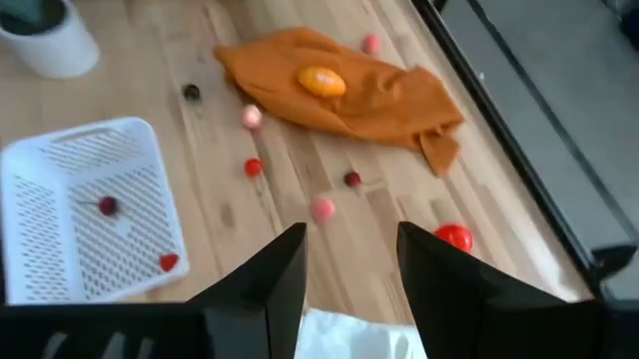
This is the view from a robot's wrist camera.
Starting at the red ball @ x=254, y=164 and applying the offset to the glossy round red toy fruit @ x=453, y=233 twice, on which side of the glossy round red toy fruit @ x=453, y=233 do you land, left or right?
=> Right.
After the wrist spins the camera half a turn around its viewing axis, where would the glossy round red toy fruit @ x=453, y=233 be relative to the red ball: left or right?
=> Left.
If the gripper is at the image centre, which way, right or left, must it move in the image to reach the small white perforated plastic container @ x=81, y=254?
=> Left.
